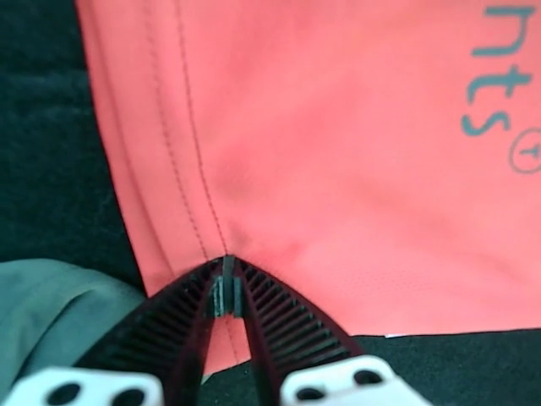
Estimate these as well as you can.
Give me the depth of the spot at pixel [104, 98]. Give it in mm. about 112 millimeters
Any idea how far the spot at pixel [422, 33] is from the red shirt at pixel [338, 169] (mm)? about 49 millimeters
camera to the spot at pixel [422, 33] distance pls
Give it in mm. about 120 millimeters
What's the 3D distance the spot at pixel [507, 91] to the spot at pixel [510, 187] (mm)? about 35 millimeters
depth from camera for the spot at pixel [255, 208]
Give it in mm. about 127 millimeters
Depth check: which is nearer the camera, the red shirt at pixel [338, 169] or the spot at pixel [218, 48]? the spot at pixel [218, 48]
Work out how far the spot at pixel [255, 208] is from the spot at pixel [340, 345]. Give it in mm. about 55 millimeters
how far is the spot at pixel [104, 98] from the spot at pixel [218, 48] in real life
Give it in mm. about 36 millimeters
